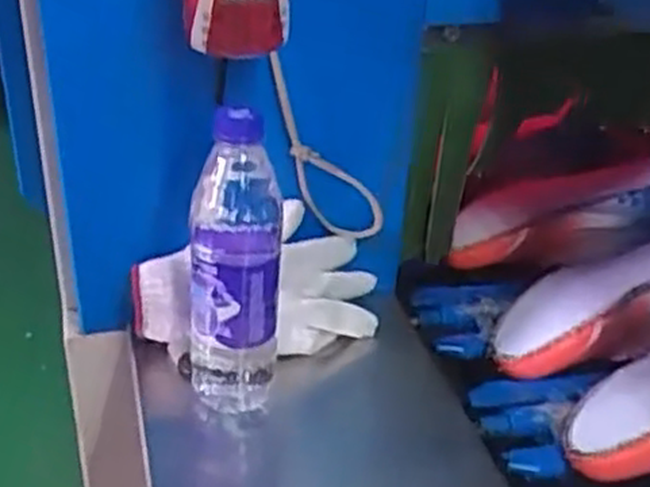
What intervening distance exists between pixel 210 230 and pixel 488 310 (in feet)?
1.042

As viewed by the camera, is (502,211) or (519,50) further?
(502,211)

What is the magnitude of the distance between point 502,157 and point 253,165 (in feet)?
1.529

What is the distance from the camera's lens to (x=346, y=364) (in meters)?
0.723

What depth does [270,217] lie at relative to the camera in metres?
0.585

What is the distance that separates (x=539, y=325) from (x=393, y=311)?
0.124 meters

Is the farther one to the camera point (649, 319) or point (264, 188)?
point (649, 319)

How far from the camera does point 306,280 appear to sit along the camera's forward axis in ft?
2.302

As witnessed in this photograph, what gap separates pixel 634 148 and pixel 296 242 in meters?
0.449

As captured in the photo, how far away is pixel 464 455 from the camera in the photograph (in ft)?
2.075

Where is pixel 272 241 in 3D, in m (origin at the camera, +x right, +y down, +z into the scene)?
(-0.036, -0.001, 0.595)

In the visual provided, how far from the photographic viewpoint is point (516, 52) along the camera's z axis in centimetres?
72.3

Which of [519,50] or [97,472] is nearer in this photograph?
[519,50]

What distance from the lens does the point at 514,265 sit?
0.839 metres

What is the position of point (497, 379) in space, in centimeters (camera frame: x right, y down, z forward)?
(14.4, 11.3, 73.8)

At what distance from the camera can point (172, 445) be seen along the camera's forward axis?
70.0cm

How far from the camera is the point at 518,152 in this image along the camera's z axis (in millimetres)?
947

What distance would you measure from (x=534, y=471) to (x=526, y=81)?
0.326 metres

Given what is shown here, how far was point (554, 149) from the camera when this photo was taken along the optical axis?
36.82 inches

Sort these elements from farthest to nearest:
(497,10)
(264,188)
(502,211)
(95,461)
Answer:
1. (502,211)
2. (95,461)
3. (497,10)
4. (264,188)

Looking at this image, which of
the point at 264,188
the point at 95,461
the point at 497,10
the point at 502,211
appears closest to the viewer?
the point at 264,188

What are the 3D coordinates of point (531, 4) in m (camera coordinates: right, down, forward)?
(0.155, -0.180, 0.662)

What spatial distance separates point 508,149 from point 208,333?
47.1 cm
